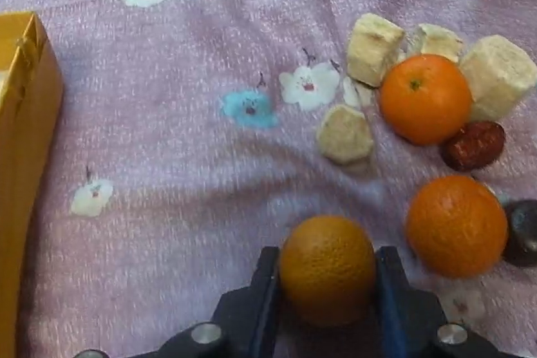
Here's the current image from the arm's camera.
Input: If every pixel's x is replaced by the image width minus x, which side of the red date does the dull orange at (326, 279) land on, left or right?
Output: Right
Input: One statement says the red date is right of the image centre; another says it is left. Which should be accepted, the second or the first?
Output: The first
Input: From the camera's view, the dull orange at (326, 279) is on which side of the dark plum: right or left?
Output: Left
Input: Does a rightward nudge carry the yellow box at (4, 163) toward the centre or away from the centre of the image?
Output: Toward the centre
